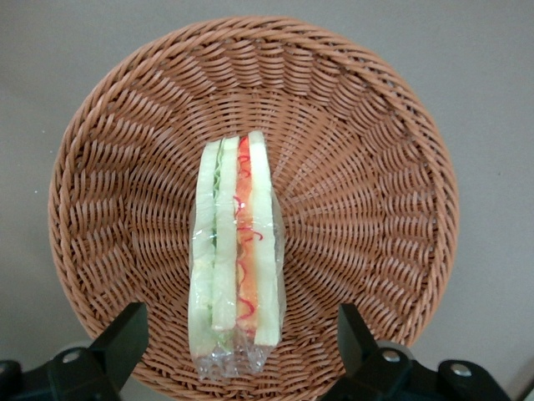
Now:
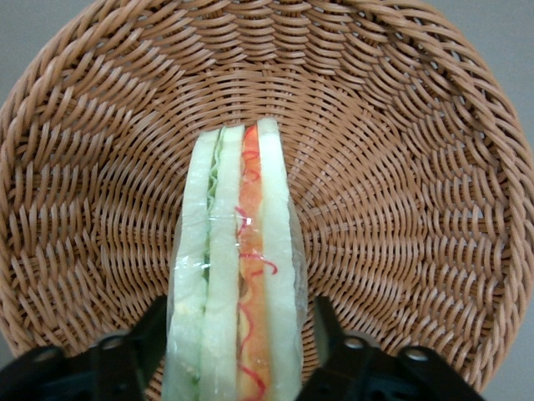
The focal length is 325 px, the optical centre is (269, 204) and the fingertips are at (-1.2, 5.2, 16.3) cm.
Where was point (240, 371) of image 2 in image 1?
[238, 300]
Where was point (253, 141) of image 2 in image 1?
[245, 148]
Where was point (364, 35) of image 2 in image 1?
[323, 69]
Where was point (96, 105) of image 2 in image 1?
[129, 125]
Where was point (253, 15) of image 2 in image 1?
[242, 57]
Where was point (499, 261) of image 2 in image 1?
[431, 232]
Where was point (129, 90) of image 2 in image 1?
[152, 113]
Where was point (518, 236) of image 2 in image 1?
[441, 212]
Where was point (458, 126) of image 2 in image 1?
[396, 132]
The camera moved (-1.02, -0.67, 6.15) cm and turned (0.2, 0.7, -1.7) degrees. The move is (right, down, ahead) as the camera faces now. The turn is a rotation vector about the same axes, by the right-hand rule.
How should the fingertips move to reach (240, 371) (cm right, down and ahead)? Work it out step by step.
In image 1: (238, 300)
Lens distortion: small
With the camera's turn undone = (238, 300) rotated by (-0.2, -0.7, 1.7) degrees = (231, 300)
Parallax in y = 300 - 371 = -71 px
Pixels from centre = 300 - 204 = 96 px
Depth = (focal length * move down - pixels from centre * move ahead) / parallax = (325 * (-0.67) - 96 * 6.15) / (-71) = (-217.75 - 590.4) / (-71) = -808.15 / (-71) = 11.4 cm
Right of the camera = (x - centre x) * depth / focal length = (240 - 269) * 11.4 / 325 = -1.0 cm
Down from the camera = (y - centre y) * depth / focal length = (371 - 204) * 11.4 / 325 = 5.9 cm
From the fingertips = (right, down, depth) - fingertips = (-1.0, 5.9, 11.4) - (-1.2, 5.2, 16.3) = (0.2, 0.7, -4.9) cm
Between the fingers? maybe
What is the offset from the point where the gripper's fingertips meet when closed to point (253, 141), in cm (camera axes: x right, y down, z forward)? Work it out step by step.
In image 1: (245, 148)
Lens distortion: small
With the camera's turn undone = (245, 148) rotated by (-0.2, -0.7, 1.7) degrees = (243, 148)
Parallax in x = 243 - 253 = -10 px
Pixels from centre = 243 - 269 = -26 px
Depth = (focal length * move right - pixels from centre * move ahead) / parallax = (325 * (-1.02) - (-26) * 6.15) / (-10) = (-331.5 - (-159.9)) / (-10) = -171.6 / (-10) = 17.2 cm
Right of the camera = (x - centre x) * depth / focal length = (253 - 269) * 17.2 / 325 = -0.8 cm
Down from the camera = (y - centre y) * depth / focal length = (141 - 204) * 17.2 / 325 = -3.3 cm
From the fingertips = (right, down, depth) - fingertips = (-0.8, -3.3, 17.2) - (-1.2, 5.2, 16.3) = (0.4, -8.5, 0.9) cm
Between the fingers? no
